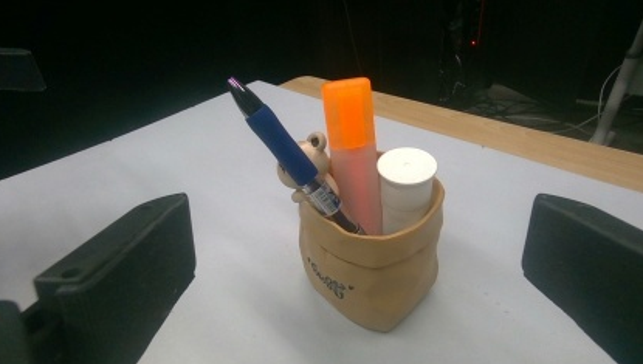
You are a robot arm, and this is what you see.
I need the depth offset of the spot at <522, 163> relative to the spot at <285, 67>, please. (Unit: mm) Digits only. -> -912
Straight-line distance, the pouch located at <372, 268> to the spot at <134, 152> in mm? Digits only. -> 373
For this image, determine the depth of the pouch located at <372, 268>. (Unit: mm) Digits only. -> 159
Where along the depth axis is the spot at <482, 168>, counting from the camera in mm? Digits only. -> 307
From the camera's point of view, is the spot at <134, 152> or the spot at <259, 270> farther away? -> spot at <134, 152>
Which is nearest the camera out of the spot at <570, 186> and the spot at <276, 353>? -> spot at <276, 353>
